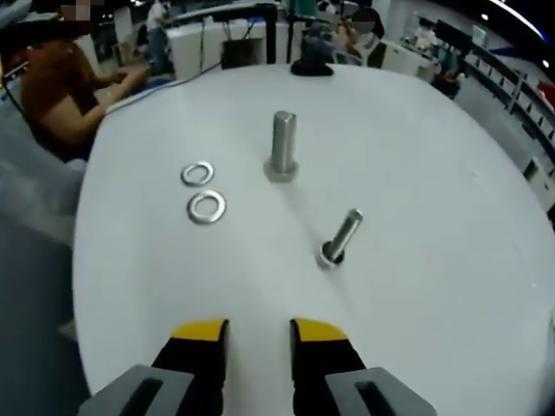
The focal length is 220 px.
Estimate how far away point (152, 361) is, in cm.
12.1
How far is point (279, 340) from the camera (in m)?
0.131
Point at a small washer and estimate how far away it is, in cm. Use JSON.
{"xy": [197, 217], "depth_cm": 18.7}
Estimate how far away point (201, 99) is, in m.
0.326
